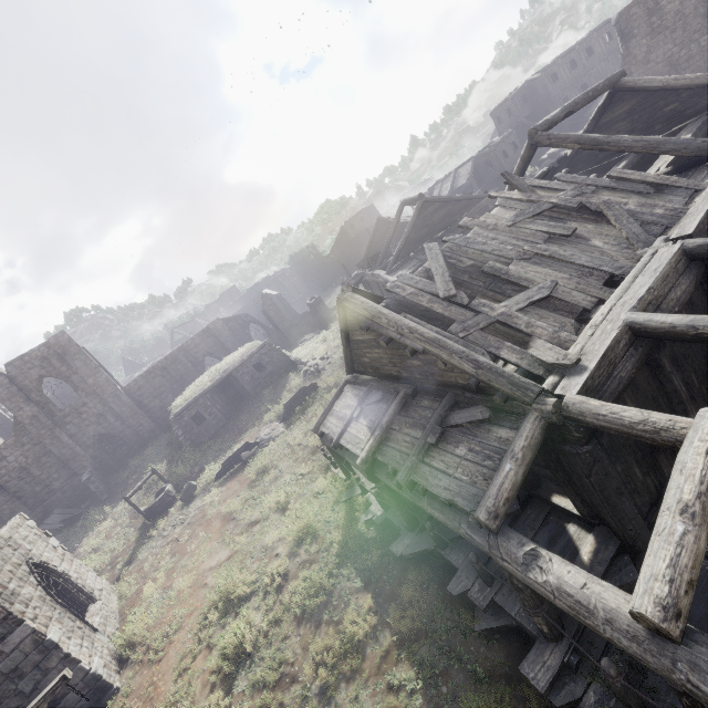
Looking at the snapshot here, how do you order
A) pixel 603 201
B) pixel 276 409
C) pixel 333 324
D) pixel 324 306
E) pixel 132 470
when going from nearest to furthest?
pixel 603 201 < pixel 276 409 < pixel 132 470 < pixel 333 324 < pixel 324 306

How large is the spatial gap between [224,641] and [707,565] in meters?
11.1

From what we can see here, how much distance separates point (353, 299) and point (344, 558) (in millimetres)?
7906

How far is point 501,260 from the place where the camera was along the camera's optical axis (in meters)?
8.93

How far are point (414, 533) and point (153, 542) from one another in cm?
1508

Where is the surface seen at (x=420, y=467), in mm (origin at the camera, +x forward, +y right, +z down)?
(7629, 1442, 2444)

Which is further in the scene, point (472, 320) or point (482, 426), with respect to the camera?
point (472, 320)

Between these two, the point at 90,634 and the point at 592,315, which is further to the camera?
the point at 90,634

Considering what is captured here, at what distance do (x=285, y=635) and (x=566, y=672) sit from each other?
23.1ft

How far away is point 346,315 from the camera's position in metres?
9.95

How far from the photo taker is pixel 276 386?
84.2 feet

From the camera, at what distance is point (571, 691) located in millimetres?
5609

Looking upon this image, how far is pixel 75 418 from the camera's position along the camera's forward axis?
27.3 metres

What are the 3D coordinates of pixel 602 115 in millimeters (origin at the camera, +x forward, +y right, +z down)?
(14320, 10047, -9644)

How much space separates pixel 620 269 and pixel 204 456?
22842mm

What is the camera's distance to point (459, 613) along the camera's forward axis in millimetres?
7871

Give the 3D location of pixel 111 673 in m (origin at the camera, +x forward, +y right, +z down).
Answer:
(11.25, -7.72, 10.14)

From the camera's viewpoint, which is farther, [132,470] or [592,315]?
[132,470]

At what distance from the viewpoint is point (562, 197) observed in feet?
31.7

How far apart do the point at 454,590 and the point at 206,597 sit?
8853 millimetres

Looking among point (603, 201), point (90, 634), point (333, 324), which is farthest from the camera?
point (333, 324)

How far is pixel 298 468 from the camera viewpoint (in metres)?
17.0

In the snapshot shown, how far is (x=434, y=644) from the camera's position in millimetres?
7602
